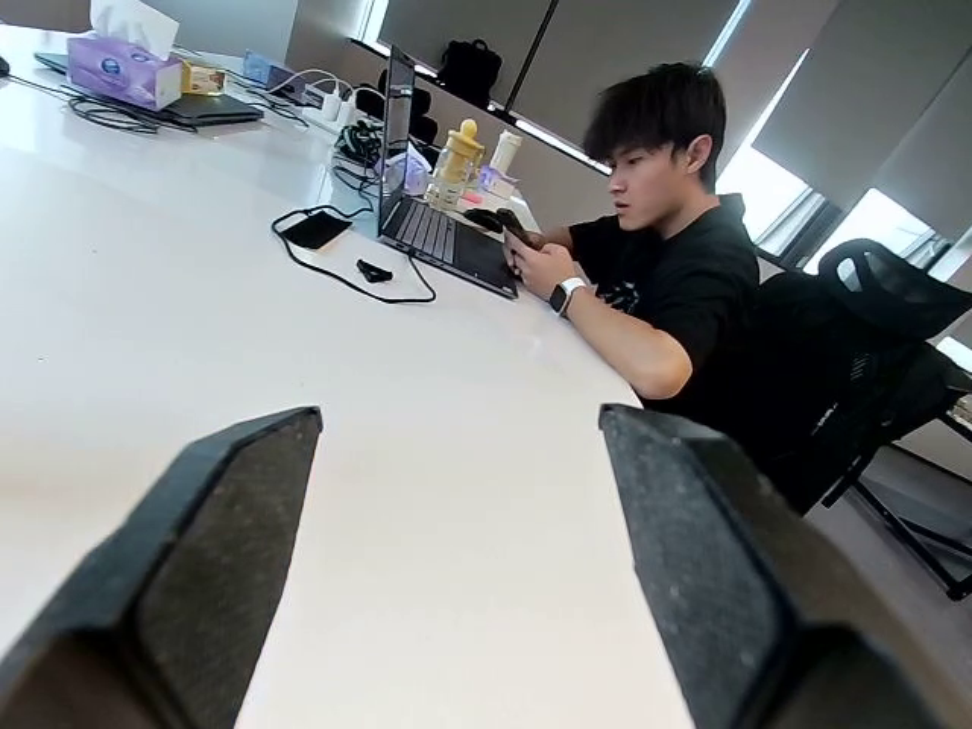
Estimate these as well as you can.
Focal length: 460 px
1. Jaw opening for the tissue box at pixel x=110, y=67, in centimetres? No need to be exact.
approx. 7 centimetres
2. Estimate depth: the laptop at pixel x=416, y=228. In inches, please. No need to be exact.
approx. 27 inches
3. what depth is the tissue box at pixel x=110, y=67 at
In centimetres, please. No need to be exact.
approx. 58 centimetres
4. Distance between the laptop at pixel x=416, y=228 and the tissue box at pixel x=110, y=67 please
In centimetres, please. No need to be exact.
approx. 43 centimetres
